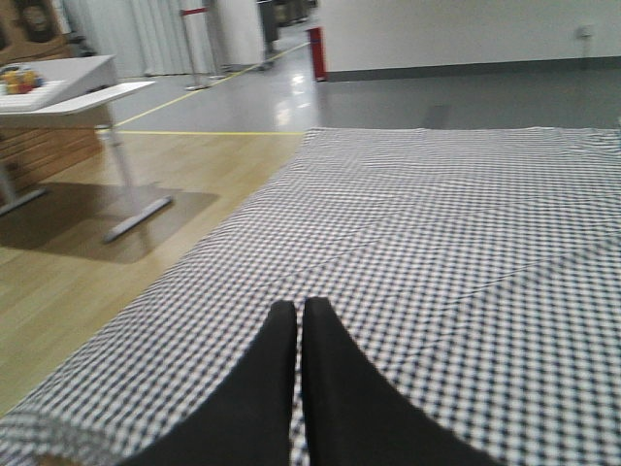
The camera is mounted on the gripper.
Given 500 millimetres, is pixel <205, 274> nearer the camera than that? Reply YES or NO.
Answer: NO
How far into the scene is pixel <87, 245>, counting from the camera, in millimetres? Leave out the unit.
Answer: 2485
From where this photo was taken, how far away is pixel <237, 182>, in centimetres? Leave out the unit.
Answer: 304.1
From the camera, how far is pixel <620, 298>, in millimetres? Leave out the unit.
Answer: 819
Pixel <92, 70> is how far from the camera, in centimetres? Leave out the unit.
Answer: 234.6
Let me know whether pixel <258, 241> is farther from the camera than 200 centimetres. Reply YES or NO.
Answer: NO
